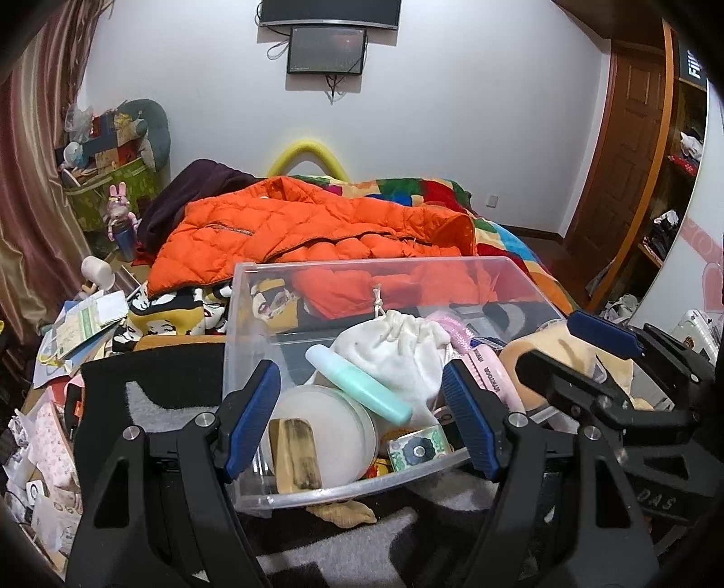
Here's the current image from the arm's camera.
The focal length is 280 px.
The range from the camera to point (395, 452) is 14 centimetres.
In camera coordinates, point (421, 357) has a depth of 17 centimetres.
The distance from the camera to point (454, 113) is 138 centimetres.
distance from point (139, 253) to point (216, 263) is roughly 63 centimetres
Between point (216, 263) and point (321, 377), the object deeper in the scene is point (216, 263).
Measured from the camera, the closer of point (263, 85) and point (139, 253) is point (139, 253).
